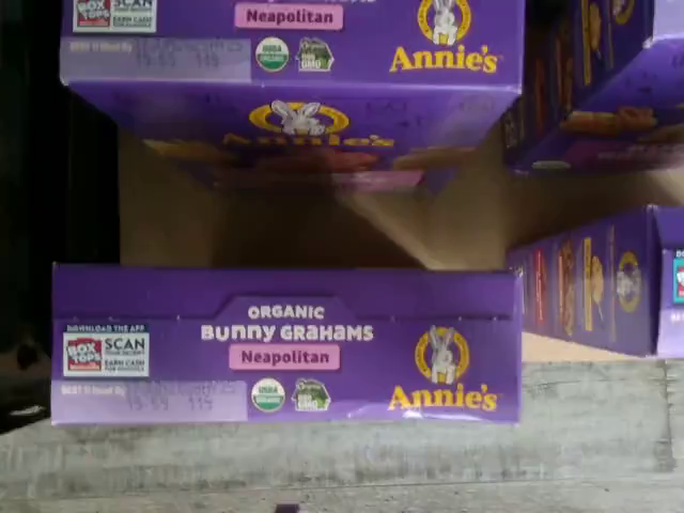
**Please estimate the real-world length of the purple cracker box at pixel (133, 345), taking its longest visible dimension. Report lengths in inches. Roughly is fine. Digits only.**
5

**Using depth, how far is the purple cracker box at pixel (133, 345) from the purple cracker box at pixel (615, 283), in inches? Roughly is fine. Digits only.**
6

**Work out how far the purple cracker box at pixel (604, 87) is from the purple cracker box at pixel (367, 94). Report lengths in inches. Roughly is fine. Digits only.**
4

